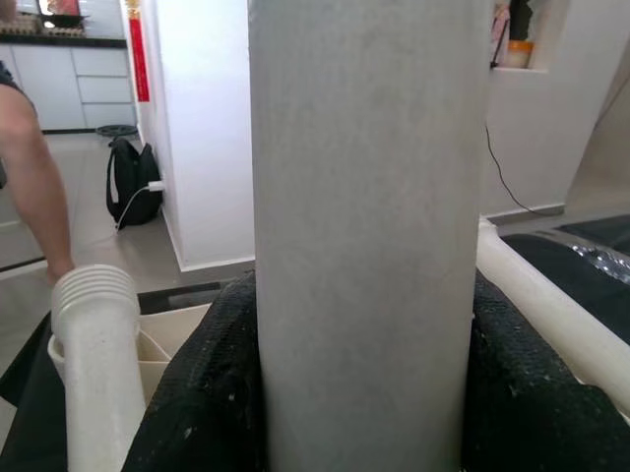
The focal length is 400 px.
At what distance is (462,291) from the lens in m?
0.06

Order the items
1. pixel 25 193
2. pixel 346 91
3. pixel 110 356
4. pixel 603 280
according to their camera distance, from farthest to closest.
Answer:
1. pixel 25 193
2. pixel 603 280
3. pixel 110 356
4. pixel 346 91

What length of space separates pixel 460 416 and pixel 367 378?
0.066ft

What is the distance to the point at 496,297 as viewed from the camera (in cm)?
7.1

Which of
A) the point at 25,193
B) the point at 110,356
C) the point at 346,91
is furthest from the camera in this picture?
the point at 25,193

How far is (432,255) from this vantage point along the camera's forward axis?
57 millimetres

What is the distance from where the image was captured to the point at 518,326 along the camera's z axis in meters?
0.06

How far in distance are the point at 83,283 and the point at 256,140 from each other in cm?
22.4

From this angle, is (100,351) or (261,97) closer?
(261,97)

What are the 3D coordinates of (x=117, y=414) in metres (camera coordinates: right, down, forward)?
(-0.095, 0.087, 0.192)

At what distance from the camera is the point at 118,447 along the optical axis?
0.18 meters

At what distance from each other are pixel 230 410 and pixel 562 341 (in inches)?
12.04

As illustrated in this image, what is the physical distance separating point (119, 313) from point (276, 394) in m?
0.21

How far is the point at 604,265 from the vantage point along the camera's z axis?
0.43 metres

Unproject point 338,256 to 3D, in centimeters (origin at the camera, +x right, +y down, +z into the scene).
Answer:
(0.3, 0.3, 5.6)

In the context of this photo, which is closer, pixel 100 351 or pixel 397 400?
pixel 397 400

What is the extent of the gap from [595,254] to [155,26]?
134.1 centimetres

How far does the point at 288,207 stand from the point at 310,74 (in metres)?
0.02

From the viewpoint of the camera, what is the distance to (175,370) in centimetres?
6.1

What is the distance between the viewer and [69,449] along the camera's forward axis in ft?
0.61

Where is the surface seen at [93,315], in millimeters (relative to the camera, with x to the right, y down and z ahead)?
(-128, 47, 230)

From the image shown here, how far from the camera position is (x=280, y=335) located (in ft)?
0.20
